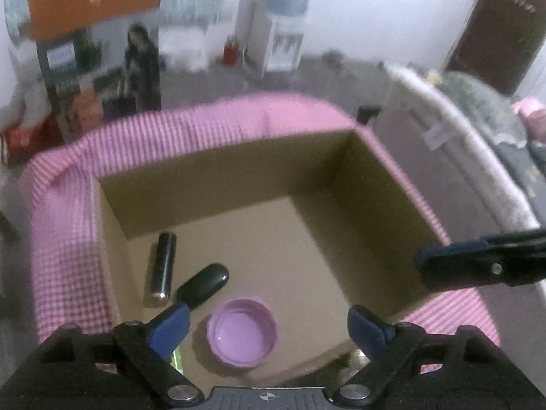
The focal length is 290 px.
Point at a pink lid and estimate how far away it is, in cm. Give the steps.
Location: (242, 334)
Opposite edges: (206, 333), (277, 333)
Size in the image = 277 - 206 = 71 px
Physical size: about 7.1 cm
Distance = focal length * physical size / size in the image = 290 * 7.1 / 71 = 29.0 cm
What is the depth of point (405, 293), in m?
0.34
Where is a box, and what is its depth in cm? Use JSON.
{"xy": [229, 170], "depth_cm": 32.1}
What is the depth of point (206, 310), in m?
0.30
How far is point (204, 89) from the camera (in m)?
1.29
